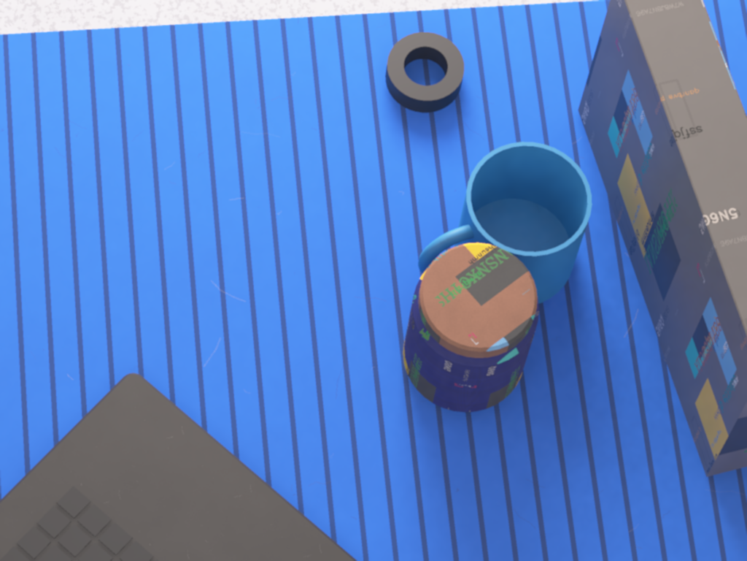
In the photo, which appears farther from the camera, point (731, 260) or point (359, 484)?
point (359, 484)

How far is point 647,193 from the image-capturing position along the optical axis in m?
1.78

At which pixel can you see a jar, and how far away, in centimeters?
[470,327], 171.1 centimeters

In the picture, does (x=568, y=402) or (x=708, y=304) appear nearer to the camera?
(x=708, y=304)

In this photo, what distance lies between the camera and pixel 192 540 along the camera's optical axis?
174.3 centimetres

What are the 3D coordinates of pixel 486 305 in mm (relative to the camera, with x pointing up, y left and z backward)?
(-16, -74, -1718)

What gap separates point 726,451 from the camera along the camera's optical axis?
1.75m

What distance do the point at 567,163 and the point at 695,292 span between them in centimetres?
13.7

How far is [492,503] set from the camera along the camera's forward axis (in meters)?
1.78

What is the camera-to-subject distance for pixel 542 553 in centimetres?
176.8

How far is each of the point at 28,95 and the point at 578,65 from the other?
1.311 ft

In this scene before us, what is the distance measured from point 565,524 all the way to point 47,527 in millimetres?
349

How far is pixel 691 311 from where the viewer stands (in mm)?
1739

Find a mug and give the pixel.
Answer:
[524, 212]

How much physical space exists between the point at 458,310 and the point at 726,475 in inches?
9.22

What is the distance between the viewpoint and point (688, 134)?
66.43 inches

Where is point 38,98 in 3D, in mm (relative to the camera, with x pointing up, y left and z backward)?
(130, 240, -1881)

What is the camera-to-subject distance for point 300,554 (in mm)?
1744
